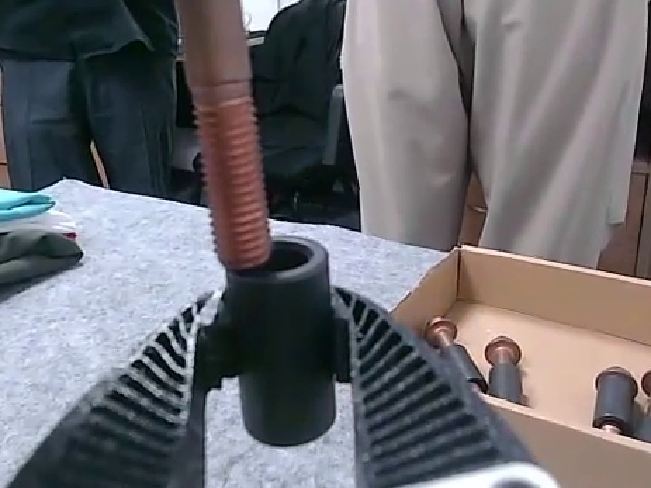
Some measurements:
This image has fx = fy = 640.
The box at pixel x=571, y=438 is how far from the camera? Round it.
Its depth is about 28 centimeters.

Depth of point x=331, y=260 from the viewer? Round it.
It's 52 centimeters away.

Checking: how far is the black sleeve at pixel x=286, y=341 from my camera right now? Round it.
12 centimeters, roughly.

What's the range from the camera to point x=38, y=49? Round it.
Roughly 122 centimeters from the viewpoint.

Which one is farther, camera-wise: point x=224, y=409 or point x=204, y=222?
Point x=204, y=222 sits farther back.

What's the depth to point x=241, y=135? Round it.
Depth: 12 centimeters.

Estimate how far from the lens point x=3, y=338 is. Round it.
Close to 45 centimeters.

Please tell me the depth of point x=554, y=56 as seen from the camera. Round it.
Around 63 centimeters.

